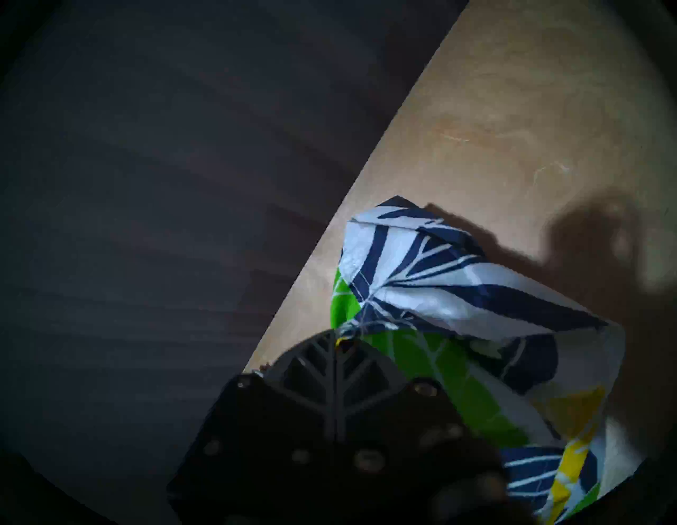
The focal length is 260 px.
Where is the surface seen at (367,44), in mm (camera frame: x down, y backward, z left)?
(-639, -677, -96)

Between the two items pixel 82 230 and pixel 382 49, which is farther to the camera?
pixel 382 49

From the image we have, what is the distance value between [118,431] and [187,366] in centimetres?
55.2

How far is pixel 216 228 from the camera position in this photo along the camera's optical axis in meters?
0.789

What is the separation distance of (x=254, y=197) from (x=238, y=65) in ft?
1.193

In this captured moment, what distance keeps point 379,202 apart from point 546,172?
15.1 cm

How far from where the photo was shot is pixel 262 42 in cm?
54.4

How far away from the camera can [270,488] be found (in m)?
0.042

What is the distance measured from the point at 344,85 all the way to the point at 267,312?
0.920 m

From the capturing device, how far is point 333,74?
2.262 feet

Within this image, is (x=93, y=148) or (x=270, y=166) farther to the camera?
(x=270, y=166)

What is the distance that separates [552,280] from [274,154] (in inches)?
29.68

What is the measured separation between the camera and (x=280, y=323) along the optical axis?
13.84 inches

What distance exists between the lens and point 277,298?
1116 mm

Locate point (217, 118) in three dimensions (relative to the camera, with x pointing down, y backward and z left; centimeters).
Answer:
(-36.2, -61.1, 29.9)

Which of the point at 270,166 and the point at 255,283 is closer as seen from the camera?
the point at 270,166

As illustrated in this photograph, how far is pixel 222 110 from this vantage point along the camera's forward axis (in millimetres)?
604

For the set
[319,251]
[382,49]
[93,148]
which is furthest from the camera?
[382,49]

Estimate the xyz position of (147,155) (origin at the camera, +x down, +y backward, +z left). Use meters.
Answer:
(-0.264, -0.577, 0.469)

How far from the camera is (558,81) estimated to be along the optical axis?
0.165 m

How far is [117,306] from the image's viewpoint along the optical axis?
0.726m

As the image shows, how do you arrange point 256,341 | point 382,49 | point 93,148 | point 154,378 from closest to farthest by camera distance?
1. point 93,148
2. point 382,49
3. point 154,378
4. point 256,341

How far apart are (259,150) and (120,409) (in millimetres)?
1222
